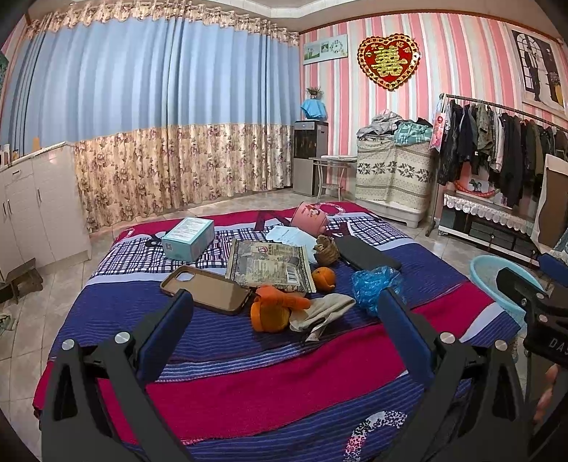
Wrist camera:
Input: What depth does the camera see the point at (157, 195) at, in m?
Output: That's 2.106 metres.
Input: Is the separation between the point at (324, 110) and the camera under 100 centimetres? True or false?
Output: False
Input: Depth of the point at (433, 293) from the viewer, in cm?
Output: It's roughly 30.9 centimetres from the lens.
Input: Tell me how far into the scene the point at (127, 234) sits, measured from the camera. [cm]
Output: Estimated at 48.7 centimetres.
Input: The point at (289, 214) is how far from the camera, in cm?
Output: It's roughly 61.3 centimetres from the lens.
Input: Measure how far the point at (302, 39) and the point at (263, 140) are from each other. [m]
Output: Straight line: 1.897 metres.
